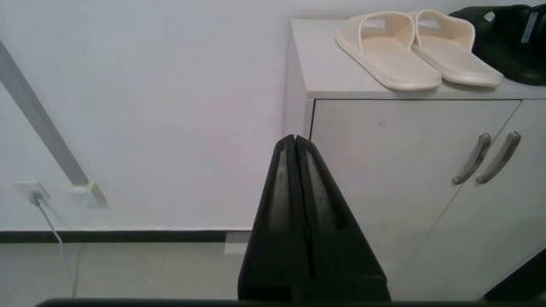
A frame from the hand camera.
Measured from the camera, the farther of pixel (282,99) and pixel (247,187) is pixel (247,187).
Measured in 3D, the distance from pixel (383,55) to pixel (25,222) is 93.7 cm.
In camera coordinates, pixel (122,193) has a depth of 66.5 cm.
